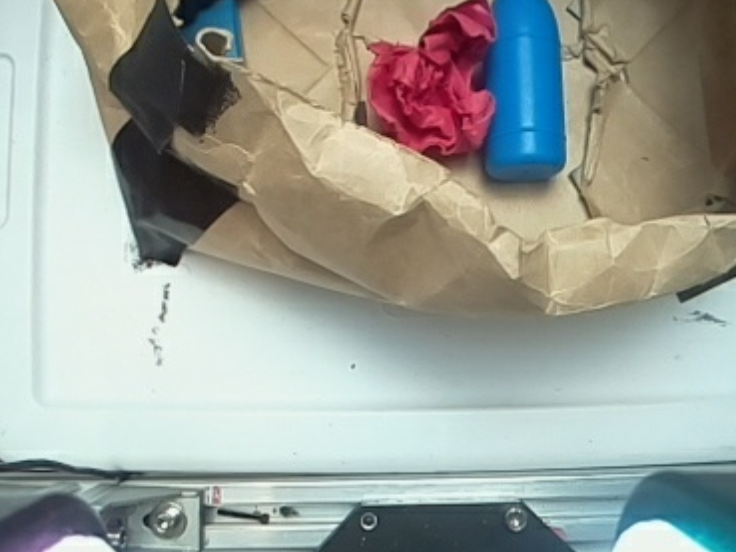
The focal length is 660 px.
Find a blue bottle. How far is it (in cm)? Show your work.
Position in the image: (525, 60)
Endpoints: (491, 52), (561, 52)
Size in pixels = 561 - 491 = 70 px
True size: about 2.9 cm
Distance = focal length * true size / size in pixels = 660 * 2.9 / 70 = 27.3 cm
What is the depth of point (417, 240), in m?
0.190
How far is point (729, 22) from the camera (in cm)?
27.0
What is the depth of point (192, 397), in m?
0.300
